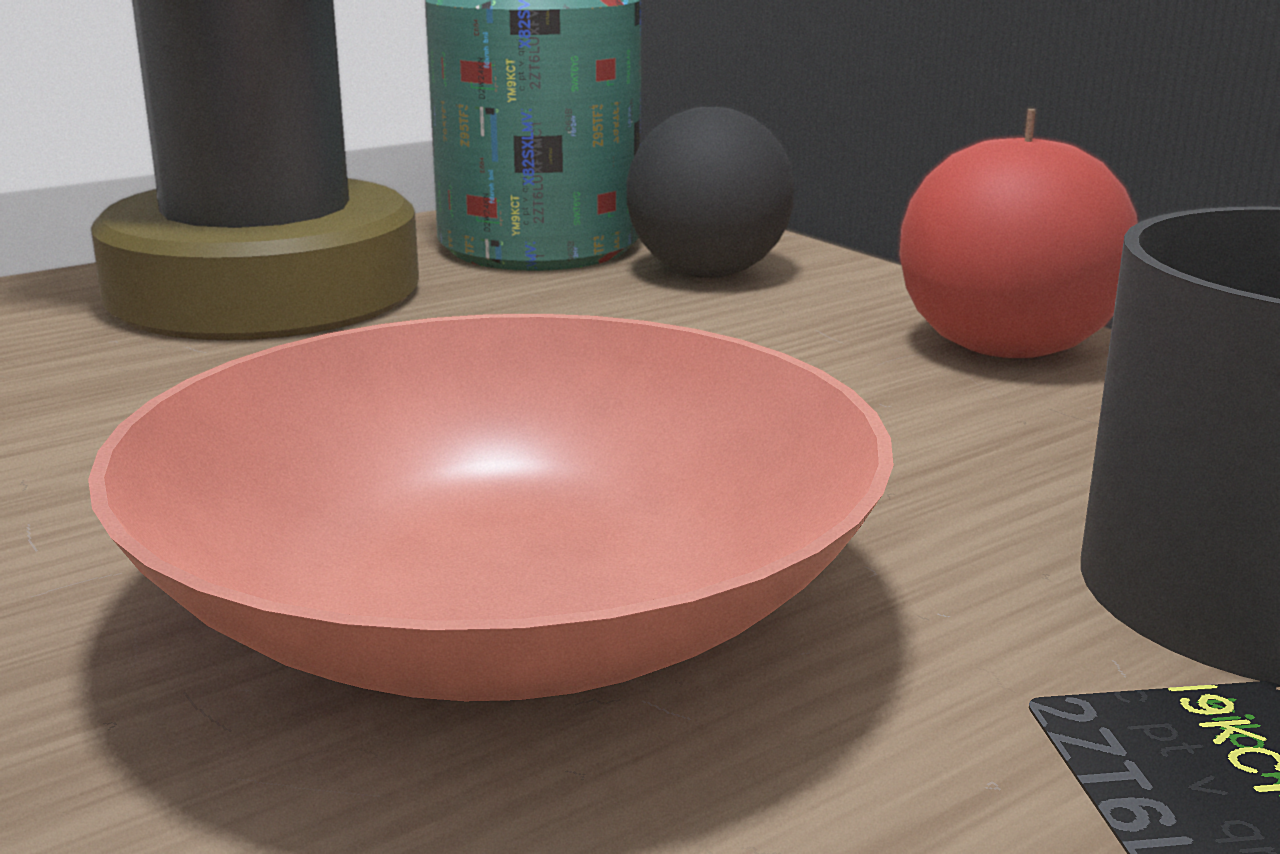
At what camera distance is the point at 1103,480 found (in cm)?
31.4

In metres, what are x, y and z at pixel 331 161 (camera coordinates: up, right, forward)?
(0.097, -0.112, 0.509)

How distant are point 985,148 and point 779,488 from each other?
0.180 m

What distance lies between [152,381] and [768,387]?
8.44 inches

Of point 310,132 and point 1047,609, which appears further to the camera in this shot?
point 310,132

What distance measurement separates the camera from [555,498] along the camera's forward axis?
0.358m

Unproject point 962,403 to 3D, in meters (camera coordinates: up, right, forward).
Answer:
(0.007, 0.100, 0.434)

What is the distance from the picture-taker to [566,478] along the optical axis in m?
0.363

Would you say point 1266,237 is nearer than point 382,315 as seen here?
Yes

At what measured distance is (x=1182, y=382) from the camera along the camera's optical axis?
11.10 inches

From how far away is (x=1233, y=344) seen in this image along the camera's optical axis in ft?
0.888

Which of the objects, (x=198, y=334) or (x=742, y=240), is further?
(x=742, y=240)

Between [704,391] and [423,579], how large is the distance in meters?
0.091

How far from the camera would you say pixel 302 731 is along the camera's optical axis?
271 millimetres

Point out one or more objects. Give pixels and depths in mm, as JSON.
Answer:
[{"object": "bowl", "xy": [492, 498], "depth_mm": 358}]

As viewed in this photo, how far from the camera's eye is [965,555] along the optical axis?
33.9 cm

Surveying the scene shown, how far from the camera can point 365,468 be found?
355 millimetres

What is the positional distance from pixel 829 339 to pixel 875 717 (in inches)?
9.19
